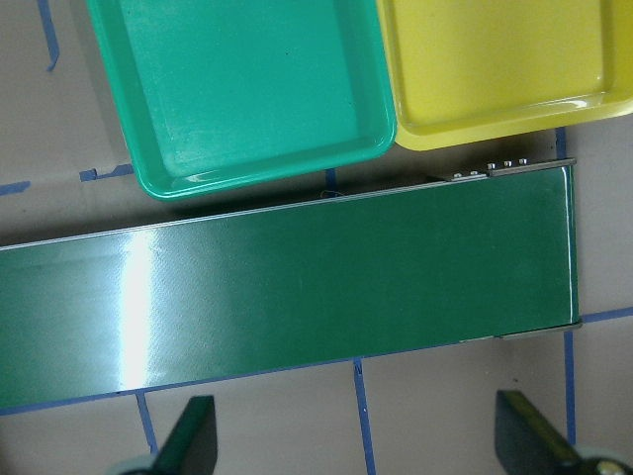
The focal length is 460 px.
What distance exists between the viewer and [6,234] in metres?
0.471

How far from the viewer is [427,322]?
42.6 cm

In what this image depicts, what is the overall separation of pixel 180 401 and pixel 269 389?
0.100 m

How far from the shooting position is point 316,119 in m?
0.449

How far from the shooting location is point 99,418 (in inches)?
20.21

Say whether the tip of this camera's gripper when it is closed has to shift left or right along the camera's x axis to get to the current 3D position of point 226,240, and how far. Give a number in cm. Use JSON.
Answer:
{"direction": "left", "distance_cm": 9.3}

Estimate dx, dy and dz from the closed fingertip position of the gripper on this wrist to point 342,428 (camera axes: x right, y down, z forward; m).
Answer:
(0.016, 0.160, 0.364)

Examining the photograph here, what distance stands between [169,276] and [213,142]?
13.8 centimetres

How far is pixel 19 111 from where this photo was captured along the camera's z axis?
1.464ft

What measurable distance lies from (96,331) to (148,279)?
0.070 m

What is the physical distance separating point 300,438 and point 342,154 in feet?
1.063

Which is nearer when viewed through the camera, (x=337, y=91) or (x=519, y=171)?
(x=519, y=171)

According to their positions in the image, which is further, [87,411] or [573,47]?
[87,411]

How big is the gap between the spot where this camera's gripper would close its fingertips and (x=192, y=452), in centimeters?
6.0

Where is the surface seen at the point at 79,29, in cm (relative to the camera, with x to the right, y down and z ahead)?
(-22.6, -19.7, 43.2)

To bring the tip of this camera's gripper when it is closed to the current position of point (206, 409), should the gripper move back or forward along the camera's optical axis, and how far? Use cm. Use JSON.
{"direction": "back", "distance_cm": 2.5}

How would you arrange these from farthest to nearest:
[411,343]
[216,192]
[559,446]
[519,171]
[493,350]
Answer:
[493,350] → [216,192] → [411,343] → [519,171] → [559,446]

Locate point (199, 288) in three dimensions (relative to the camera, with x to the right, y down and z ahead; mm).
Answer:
(-108, 46, 416)

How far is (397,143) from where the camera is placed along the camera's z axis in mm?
461

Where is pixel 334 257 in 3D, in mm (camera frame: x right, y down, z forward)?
(14, 18, 412)

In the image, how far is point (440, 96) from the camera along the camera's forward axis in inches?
17.73

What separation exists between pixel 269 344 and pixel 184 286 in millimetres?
94

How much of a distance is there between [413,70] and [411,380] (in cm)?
32.8

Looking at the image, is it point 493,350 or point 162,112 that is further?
point 493,350

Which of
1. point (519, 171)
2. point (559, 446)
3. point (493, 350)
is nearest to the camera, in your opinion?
point (559, 446)

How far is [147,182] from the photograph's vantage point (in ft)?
1.441

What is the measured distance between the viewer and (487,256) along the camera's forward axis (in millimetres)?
415
